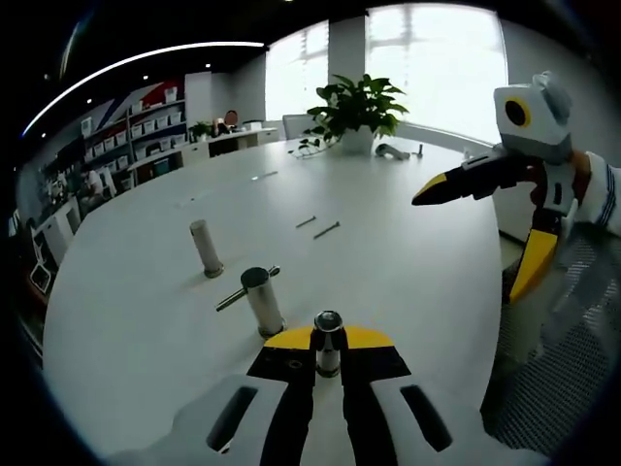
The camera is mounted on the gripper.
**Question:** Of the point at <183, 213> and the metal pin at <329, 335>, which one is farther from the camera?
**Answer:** the point at <183, 213>

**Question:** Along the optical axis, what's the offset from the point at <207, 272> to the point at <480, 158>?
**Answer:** -4.5cm

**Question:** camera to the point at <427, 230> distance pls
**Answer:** 29.5cm

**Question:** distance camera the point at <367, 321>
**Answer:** 16.8cm

